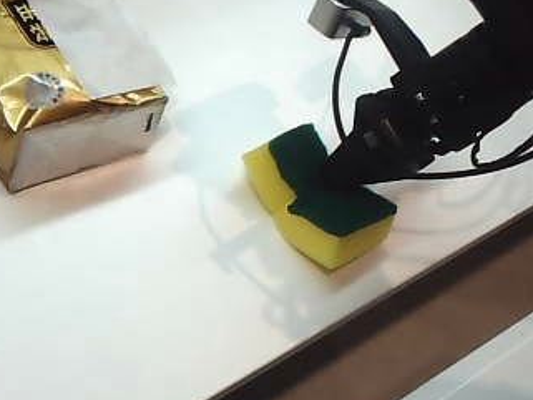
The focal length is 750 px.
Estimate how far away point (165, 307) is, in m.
0.449
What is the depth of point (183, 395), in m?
0.424
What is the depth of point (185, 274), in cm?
46.6
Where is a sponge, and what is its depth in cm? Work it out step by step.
Location: (334, 226)
Edges: (261, 147), (369, 250)
Apparent span = √((369 - 261)² + (250 - 147)²) = 149 px
Physical span ≈ 10.1 cm
Distance = focal length · physical span / apparent span = 750 · 10.1 / 149 = 50.8 cm
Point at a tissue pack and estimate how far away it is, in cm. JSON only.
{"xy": [42, 130], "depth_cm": 42.1}
